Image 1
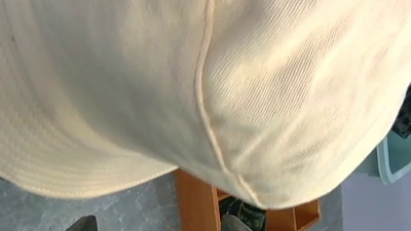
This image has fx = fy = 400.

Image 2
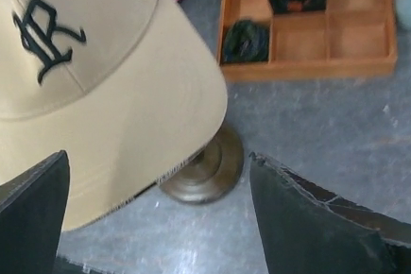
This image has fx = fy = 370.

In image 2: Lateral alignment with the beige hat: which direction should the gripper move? left
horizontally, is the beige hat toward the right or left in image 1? left
